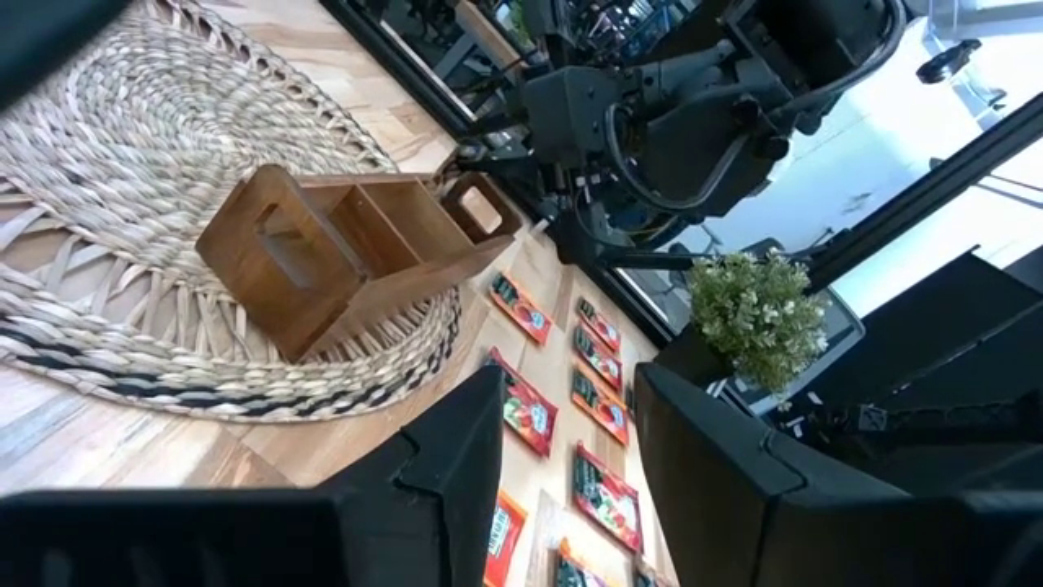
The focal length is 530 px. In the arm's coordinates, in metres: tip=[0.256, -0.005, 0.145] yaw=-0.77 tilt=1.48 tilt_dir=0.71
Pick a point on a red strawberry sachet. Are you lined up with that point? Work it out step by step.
Red strawberry sachet: at (530, 413)
Spot straight below the gripper: below the image
Error right in the image ≈ 0.134 m
Error up in the image ≈ 0.227 m
Image right, in the arm's axes = (cos(yaw), sin(yaw)) = (cos(-0.77), sin(-0.77)) = (0.718, -0.696)
Image up, in the arm's axes = (-sin(yaw), cos(yaw)) = (0.696, 0.718)
Move = error right × image right + error up × image up = 0.134 × (0.718, -0.696) + 0.227 × (0.696, 0.718) = (0.254, 0.070) m
Target = tip + move = (0.256, -0.005) + (0.254, 0.070) = (0.510, 0.065) m
Length of the move = √(0.254² + 0.070²) = 0.263 m
Lined up (within 0.02 m)? 0.263 ≥ 0.02, so no
